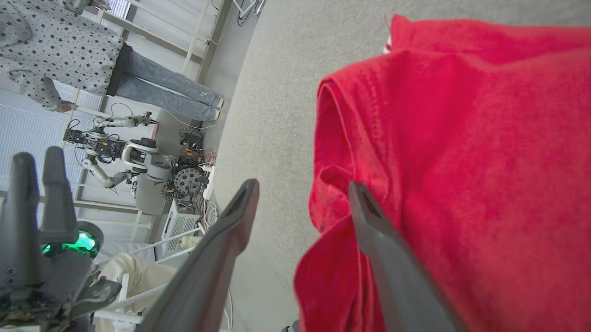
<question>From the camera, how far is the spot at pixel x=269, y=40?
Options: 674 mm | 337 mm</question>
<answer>337 mm</answer>
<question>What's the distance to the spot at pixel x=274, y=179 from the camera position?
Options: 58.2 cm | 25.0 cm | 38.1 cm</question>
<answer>25.0 cm</answer>
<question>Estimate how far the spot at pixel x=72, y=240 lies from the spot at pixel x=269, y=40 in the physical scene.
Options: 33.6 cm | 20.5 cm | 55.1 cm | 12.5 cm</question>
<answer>33.6 cm</answer>
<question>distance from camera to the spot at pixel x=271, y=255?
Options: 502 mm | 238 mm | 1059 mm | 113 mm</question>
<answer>238 mm</answer>
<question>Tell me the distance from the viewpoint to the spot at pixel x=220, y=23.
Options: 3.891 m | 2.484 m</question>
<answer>2.484 m</answer>
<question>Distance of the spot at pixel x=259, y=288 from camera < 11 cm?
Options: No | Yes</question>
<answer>No</answer>
